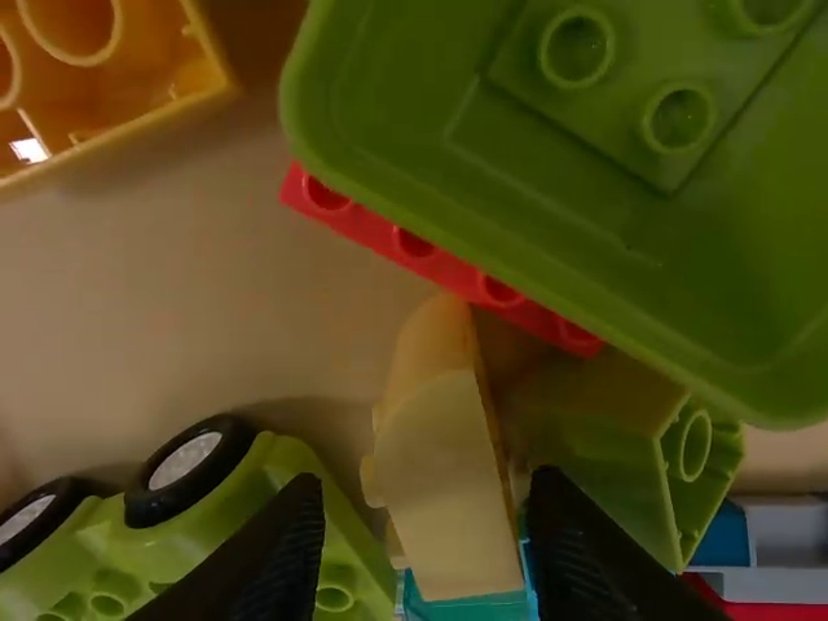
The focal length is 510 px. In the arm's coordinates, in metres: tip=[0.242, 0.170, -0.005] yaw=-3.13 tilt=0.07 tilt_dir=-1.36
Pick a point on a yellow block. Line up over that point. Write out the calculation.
Yellow block: at (446, 506)
Spot straight below the gripper: (427, 498)
Offset right in the picture ≈ 0.003 m
Offset up in the picture ≈ 0.006 m
Picture right, in the arm's axes = (cos(yaw), sin(yaw)) = (cos(-3.13), sin(-3.13)) = (-1.000, -0.012)
Picture up, in the arm's axes = (-sin(yaw), cos(yaw)) = (0.012, -1.000)
Move = offset right × picture right + offset up × picture up = 0.003 × (-1.000, -0.012) + 0.006 × (0.012, -1.000) = (-0.003, -0.006) m
New position = tip + move = (0.242, 0.170) + (-0.003, -0.006) = (0.239, 0.164) m
Distance to move = √((-0.003)² + (-0.006)²) = 0.007 m
Lined up already (within 0.02 m)? 0.007 < 0.02, so yes
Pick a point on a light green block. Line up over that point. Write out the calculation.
Light green block: at (608, 453)
Spot straight below the gripper: (427, 498)
Offset right in the picture ≈ 0.030 m
Offset up in the picture ≈ 0.015 m
Picture right, in the arm's axes = (cos(yaw), sin(yaw)) = (cos(-3.13), sin(-3.13)) = (-1.000, -0.012)
Picture up, in the arm's axes = (-sin(yaw), cos(yaw)) = (0.012, -1.000)
Move = offset right × picture right + offset up × picture up = 0.030 × (-1.000, -0.012) + 0.015 × (0.012, -1.000) = (-0.030, -0.015) m
New position = tip + move = (0.242, 0.170) + (-0.030, -0.015) = (0.212, 0.155) m
Distance to move = √((-0.030)² + (-0.015)²) = 0.034 m
Lined up already (within 0.02 m)? 0.034 ≥ 0.02, so no
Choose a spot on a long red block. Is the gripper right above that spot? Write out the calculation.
Long red block: at (421, 259)
Spot straight below the gripper: (427, 498)
Offset right in the picture ≈ 0.000 m
Offset up in the picture ≈ 0.045 m
Picture right, in the arm's axes = (cos(yaw), sin(yaw)) = (cos(-3.13), sin(-3.13)) = (-1.000, -0.012)
Picture up, in the arm's axes = (-sin(yaw), cos(yaw)) = (0.012, -1.000)
Move = offset right × picture right + offset up × picture up = 0.000 × (-1.000, -0.012) + 0.045 × (0.012, -1.000) = (0.001, -0.045) m
New position = tip + move = (0.242, 0.170) + (0.001, -0.045) = (0.243, 0.125) m
Distance to move = √(0.001² + (-0.045)²) = 0.045 m
Lined up (within 0.02 m)? 0.045 ≥ 0.02, so no
